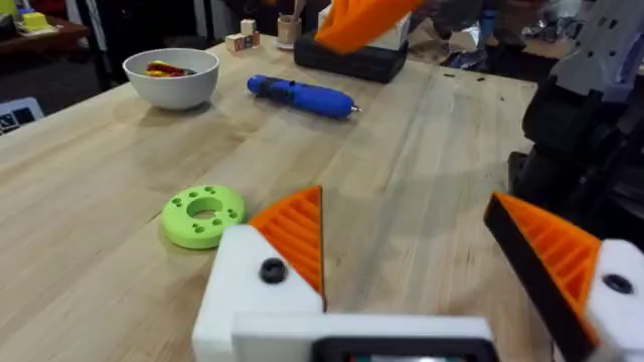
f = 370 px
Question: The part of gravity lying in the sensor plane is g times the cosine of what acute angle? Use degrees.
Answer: approximately 36 deg

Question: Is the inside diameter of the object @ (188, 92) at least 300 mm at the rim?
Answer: no

